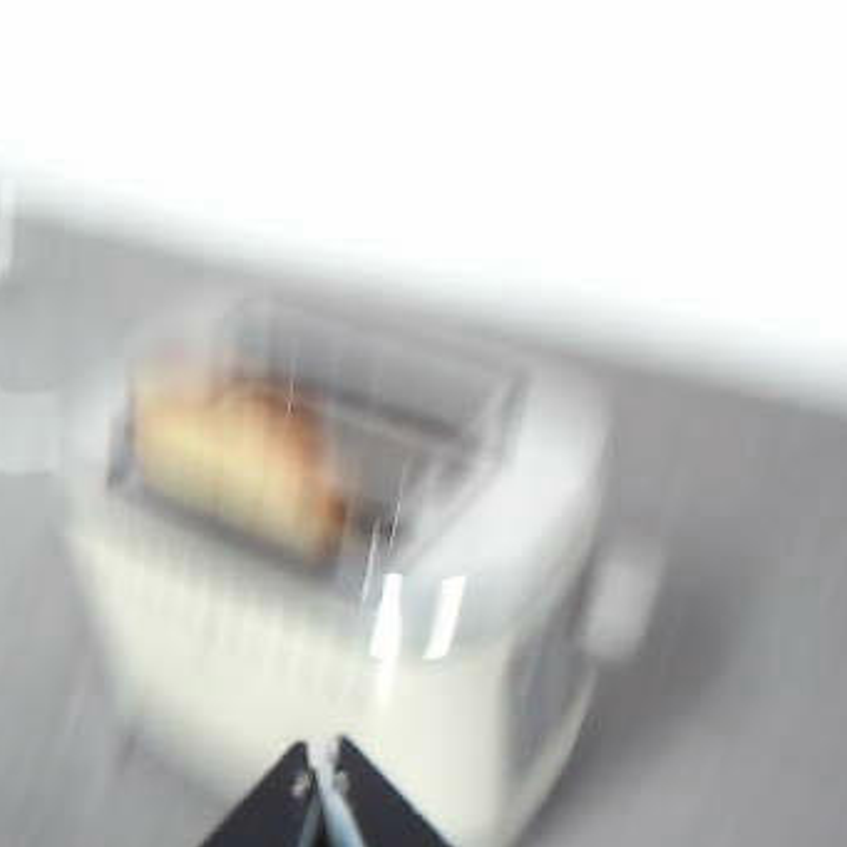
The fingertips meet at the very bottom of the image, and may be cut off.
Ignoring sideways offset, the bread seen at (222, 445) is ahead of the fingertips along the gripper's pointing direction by 37 cm.
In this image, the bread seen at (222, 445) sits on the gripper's left.
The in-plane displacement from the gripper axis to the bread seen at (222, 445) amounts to 4 cm left and 6 cm down.
